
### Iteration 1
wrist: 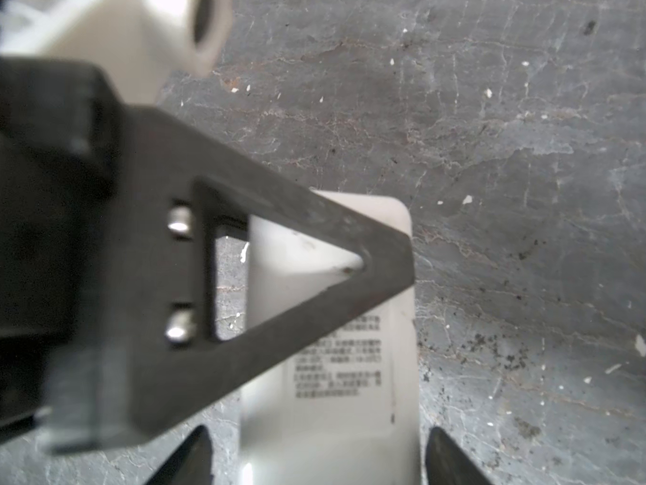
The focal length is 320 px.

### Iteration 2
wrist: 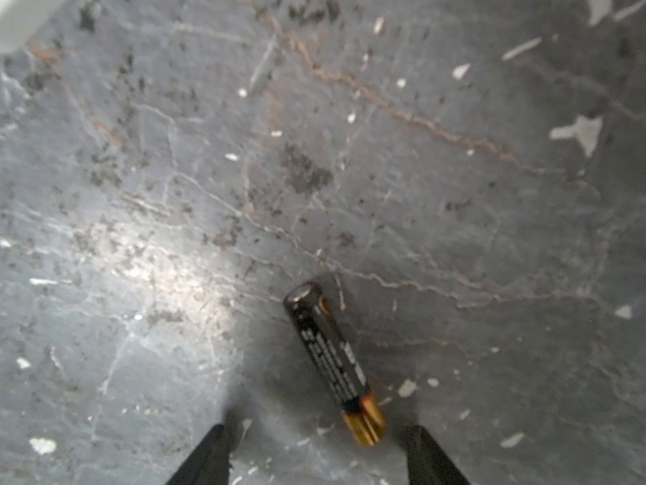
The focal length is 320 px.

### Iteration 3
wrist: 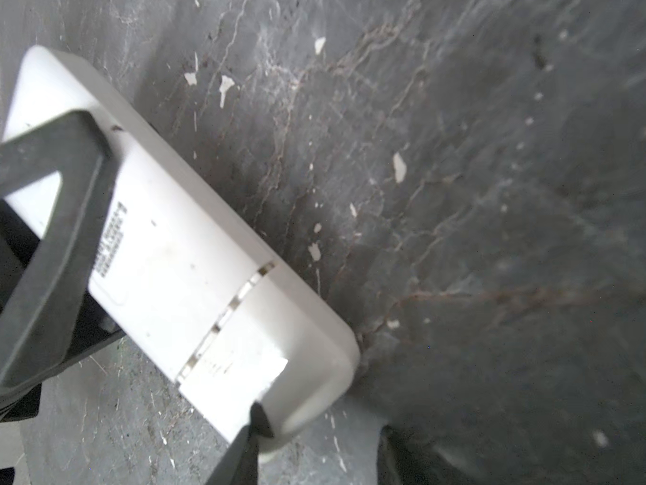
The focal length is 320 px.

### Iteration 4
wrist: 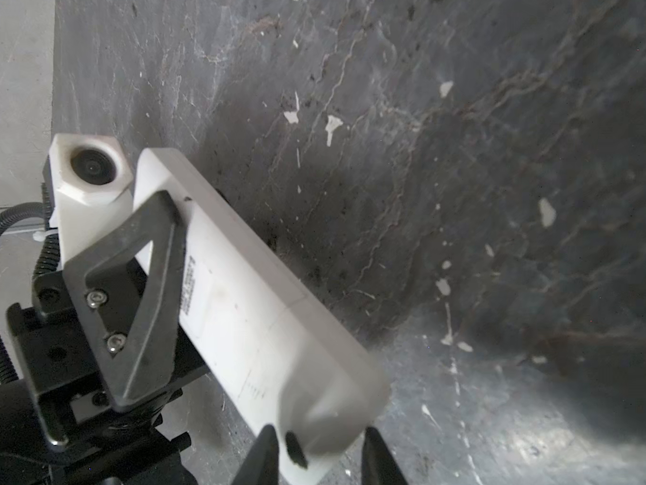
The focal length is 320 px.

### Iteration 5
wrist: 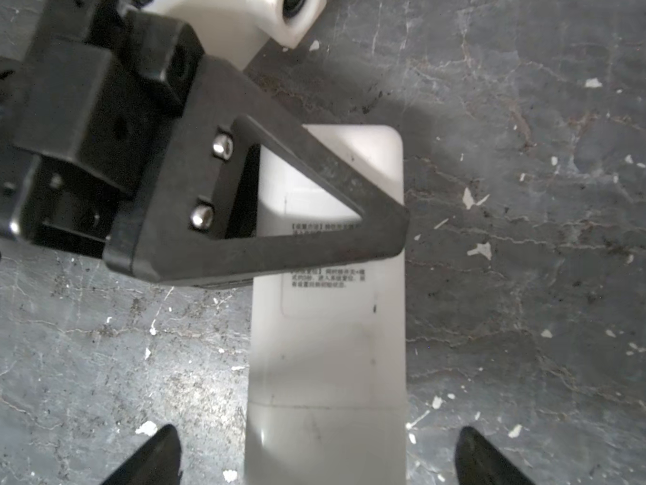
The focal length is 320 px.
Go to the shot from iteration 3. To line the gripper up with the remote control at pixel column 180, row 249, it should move 37mm left and 50mm up.
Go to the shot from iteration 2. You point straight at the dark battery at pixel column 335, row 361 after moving 5mm right and 26mm up.
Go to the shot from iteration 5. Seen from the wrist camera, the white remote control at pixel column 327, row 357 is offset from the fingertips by 4mm right.
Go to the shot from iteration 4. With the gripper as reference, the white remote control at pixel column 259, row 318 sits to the left.
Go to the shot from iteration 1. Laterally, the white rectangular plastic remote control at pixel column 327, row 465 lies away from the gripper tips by 3mm right.
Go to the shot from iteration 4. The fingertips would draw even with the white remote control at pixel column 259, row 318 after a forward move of 17mm.
